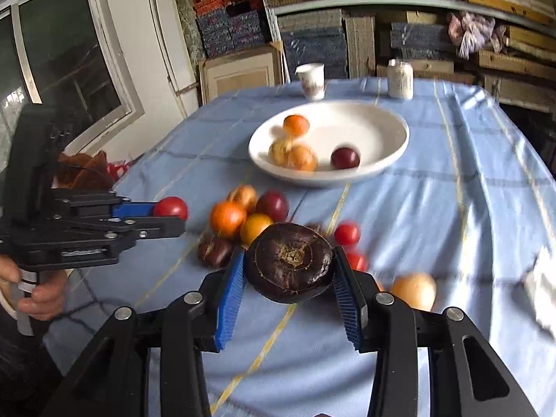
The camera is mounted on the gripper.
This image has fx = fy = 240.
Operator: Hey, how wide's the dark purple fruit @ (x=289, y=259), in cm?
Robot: ~4.1 cm
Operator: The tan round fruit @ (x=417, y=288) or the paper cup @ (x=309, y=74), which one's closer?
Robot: The tan round fruit
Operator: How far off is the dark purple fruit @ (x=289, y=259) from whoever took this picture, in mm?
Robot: ~109 mm
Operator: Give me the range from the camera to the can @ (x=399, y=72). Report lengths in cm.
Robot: ~46.5 cm
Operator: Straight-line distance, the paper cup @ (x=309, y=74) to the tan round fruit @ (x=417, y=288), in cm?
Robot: ~53.7 cm
